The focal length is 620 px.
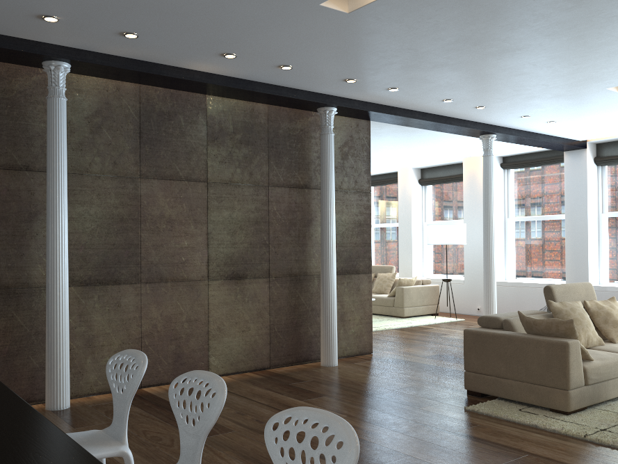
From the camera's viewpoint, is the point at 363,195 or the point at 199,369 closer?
the point at 199,369

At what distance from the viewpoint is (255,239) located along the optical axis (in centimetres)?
665

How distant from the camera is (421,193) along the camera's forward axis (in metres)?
13.3

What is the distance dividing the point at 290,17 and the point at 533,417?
3.50 metres

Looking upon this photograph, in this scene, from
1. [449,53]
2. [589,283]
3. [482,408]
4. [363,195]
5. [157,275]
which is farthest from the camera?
[363,195]

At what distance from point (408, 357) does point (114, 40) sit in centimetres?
475

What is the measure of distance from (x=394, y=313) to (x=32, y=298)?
291 inches

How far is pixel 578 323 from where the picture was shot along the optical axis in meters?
5.63

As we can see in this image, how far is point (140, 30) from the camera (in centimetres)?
473

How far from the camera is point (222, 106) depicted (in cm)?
645

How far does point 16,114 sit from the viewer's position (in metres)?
5.22

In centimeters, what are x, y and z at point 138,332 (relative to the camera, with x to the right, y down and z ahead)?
(-162, 95, 582)

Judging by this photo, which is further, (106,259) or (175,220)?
(175,220)

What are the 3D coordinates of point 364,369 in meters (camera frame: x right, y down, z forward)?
(0.61, 1.49, 6.70)

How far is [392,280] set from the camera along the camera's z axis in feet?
40.1

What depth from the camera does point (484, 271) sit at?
344 inches

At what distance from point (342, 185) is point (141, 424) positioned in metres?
3.82

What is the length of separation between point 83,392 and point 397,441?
2.94 m

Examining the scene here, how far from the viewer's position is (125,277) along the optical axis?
18.9 ft

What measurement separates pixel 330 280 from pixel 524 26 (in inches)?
130

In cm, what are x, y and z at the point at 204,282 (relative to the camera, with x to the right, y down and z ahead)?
(-106, 52, 626)

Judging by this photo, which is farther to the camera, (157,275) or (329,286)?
(329,286)

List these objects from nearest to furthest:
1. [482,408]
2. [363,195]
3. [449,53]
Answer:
[482,408], [449,53], [363,195]
